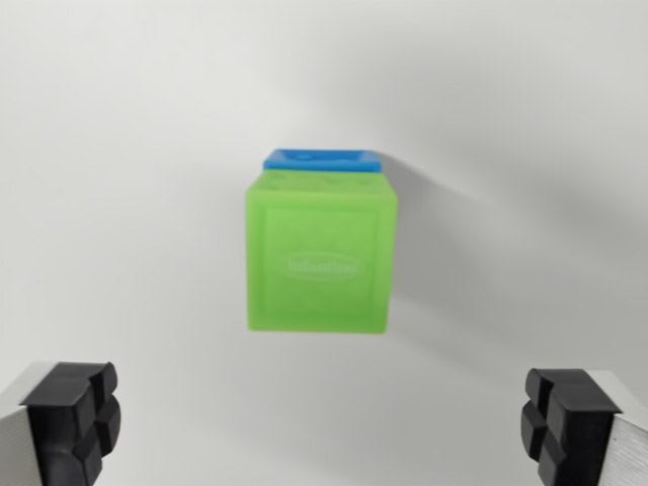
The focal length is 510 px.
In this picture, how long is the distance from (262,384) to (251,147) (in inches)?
5.78

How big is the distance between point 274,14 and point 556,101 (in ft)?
0.51

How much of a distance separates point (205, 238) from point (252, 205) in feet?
0.40

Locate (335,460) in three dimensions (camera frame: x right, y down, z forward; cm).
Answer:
(0.2, 14.1, 33.8)

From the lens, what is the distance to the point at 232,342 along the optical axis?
31.4 centimetres

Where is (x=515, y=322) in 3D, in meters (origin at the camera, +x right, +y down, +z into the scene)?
(0.111, 0.047, 0.310)

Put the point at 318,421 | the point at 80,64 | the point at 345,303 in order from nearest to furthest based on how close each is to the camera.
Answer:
the point at 345,303, the point at 80,64, the point at 318,421

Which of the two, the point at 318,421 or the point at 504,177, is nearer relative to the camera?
the point at 504,177

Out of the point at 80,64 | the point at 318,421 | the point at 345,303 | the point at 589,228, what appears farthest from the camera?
the point at 318,421

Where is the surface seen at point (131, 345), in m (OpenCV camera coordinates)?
(-0.122, 0.062, 0.314)

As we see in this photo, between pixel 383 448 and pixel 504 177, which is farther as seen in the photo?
pixel 383 448

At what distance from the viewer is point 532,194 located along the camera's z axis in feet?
0.94

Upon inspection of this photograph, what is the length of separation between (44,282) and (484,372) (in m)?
0.27

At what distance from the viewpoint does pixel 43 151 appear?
281 mm

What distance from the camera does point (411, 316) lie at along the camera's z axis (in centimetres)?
30.9

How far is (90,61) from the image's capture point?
0.879 feet

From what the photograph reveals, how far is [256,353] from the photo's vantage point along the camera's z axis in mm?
316

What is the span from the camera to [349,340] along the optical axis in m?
0.31

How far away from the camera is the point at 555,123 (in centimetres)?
27.7

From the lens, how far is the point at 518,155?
28.2 centimetres

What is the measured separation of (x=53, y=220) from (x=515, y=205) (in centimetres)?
26.1

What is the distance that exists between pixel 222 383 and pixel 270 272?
0.528 feet
